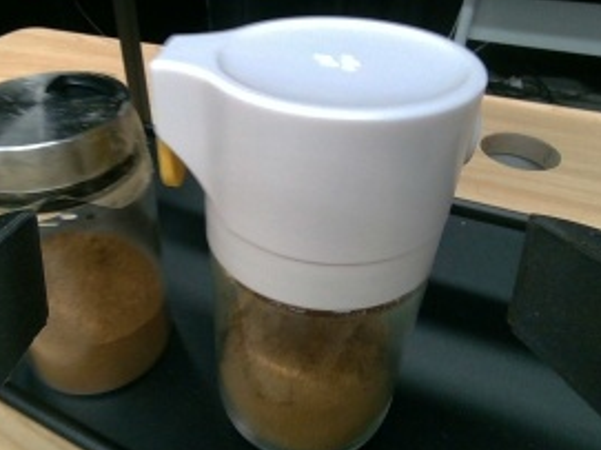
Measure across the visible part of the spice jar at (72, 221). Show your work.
Real size ≈ 10.6 cm
Endpoints: (25, 78), (127, 383)
Size in the image = √((127 − 25)² + (383 − 78)²) = 322 px
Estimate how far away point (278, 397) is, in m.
0.13
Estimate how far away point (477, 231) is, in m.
0.23
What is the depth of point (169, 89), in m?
0.10
